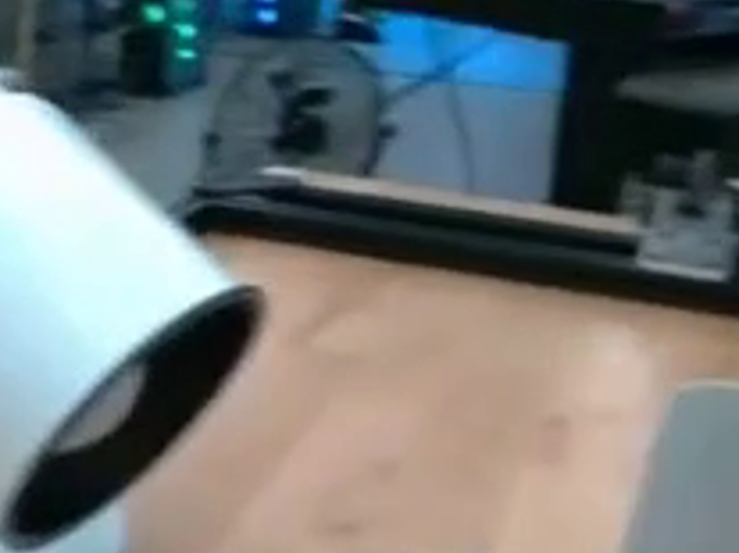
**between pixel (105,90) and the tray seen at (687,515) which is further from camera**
Pixel (105,90)

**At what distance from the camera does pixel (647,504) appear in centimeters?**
37.4 centimeters

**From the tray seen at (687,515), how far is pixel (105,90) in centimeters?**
425.4 centimeters

